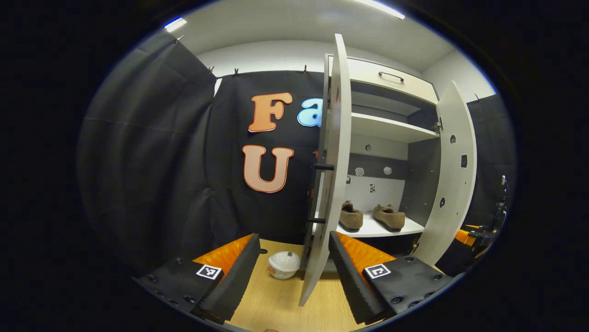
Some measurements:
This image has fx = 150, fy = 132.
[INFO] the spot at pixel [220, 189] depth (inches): 37.6
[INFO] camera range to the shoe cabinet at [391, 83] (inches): 16.7
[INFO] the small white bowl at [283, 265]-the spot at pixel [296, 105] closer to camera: small white bowl at [283, 265]
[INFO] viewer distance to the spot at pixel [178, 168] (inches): 27.2
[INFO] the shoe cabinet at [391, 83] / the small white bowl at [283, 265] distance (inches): 38.8
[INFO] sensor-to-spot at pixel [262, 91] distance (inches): 37.0
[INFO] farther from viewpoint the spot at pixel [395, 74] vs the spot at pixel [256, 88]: spot at pixel [256, 88]
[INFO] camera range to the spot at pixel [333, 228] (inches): 7.7
